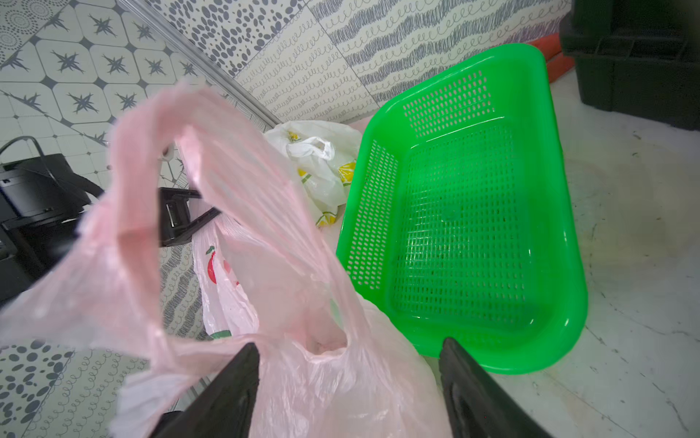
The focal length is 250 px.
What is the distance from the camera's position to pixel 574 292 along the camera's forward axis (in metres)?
0.180

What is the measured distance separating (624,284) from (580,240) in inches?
1.98

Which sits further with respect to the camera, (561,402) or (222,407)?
(561,402)

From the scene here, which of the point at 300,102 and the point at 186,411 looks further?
the point at 300,102

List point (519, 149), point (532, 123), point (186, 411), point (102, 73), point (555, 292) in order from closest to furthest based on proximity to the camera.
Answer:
point (186, 411), point (555, 292), point (532, 123), point (519, 149), point (102, 73)

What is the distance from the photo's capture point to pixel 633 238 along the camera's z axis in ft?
0.780

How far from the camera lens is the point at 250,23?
0.571 m

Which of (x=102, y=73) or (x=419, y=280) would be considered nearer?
(x=419, y=280)

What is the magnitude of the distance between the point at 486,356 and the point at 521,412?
0.168m

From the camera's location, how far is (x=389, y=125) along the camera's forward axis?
459 mm

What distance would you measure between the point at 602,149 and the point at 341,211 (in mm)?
413

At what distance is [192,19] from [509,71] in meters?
0.724

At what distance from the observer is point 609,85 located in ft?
0.861

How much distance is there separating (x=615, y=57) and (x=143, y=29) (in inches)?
36.32

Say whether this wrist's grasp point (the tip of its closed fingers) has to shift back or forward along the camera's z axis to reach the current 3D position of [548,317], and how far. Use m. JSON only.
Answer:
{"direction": "forward", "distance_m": 0.100}

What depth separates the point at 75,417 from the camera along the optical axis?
0.538 meters

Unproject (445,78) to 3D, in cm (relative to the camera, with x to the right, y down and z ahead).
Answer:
(15.4, -19.6, 38.0)

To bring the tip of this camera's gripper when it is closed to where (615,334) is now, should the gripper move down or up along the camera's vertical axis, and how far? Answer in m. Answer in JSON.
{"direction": "down", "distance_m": 0.051}

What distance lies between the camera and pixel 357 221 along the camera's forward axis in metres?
0.387

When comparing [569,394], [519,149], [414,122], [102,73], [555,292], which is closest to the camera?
[555,292]

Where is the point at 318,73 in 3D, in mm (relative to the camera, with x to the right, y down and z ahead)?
(-73, -339, 633)

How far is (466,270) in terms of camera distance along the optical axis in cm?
32.6

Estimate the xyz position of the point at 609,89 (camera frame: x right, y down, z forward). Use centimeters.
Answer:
(28.7, -12.6, 26.7)

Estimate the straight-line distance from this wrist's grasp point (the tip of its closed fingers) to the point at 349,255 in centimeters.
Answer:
26.8

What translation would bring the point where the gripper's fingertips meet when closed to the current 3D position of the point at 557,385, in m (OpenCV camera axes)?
(0.199, 0.101, 0.136)

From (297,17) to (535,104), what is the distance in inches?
19.39

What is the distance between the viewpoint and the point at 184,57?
0.692 meters
